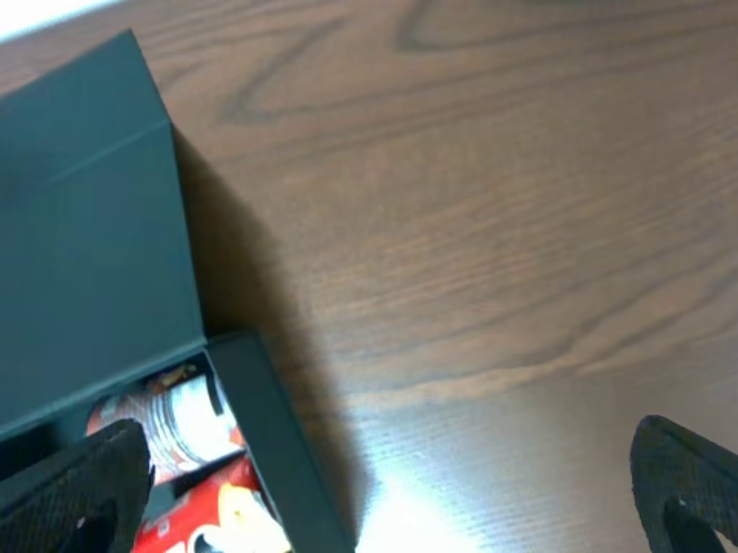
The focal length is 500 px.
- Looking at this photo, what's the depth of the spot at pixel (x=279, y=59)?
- Its depth is about 14.3 in.
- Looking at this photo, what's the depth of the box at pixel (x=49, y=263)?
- Its depth is about 13.9 in.
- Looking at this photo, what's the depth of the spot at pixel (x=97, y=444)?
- Its depth is about 3.3 in.
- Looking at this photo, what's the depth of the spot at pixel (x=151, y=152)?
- Its depth is about 14.4 in.
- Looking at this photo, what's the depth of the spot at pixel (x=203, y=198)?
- Its depth is about 14.7 in.
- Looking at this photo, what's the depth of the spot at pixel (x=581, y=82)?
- Its depth is about 13.2 in.
